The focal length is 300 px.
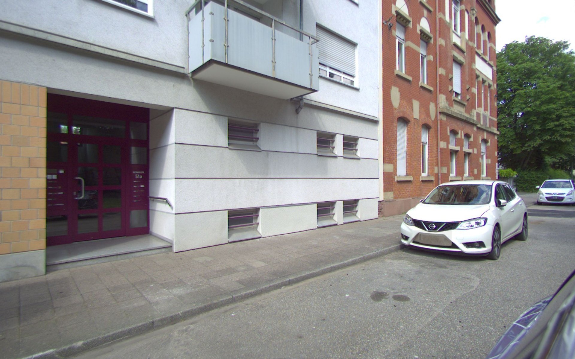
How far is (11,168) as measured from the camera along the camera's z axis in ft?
14.2

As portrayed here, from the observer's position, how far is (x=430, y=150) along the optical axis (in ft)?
46.7

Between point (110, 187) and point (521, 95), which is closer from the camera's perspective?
point (110, 187)

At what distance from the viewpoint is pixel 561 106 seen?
3009 centimetres

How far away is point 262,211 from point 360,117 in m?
5.10

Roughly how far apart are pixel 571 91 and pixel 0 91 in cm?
4304

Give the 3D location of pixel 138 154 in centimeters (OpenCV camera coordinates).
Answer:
(-377, -53, 773)

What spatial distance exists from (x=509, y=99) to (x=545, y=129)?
4.98 meters

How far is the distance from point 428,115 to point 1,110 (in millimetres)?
14374

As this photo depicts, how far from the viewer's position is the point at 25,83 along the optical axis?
4.44 metres

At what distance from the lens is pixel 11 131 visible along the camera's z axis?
4339 mm

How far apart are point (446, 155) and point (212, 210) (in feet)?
41.3

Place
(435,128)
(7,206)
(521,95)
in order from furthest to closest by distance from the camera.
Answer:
(521,95) > (435,128) > (7,206)

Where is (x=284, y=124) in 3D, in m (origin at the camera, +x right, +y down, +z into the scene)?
(0.01, -1.32, 7.86)

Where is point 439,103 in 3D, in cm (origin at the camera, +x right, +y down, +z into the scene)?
(762, -340, 1455)

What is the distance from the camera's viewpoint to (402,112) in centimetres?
1208

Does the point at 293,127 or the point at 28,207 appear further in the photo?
the point at 293,127

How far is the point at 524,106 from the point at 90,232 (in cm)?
3953

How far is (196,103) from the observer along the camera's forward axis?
246 inches

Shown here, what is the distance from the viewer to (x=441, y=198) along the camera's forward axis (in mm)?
7903

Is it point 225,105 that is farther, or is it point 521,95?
point 521,95

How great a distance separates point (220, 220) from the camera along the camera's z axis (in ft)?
21.6

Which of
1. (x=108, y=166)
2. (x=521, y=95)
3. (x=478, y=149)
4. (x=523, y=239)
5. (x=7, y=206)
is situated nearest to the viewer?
(x=7, y=206)
